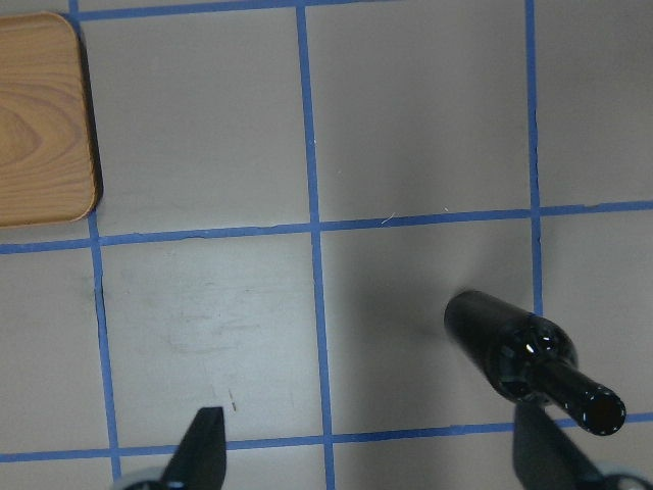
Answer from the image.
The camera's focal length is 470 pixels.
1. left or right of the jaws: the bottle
Aligning the TCP with the bottle requires a shift to the right.
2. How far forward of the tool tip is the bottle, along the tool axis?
Along the gripper's pointing direction, the bottle lies ahead of the fingertips by 7.3 inches.
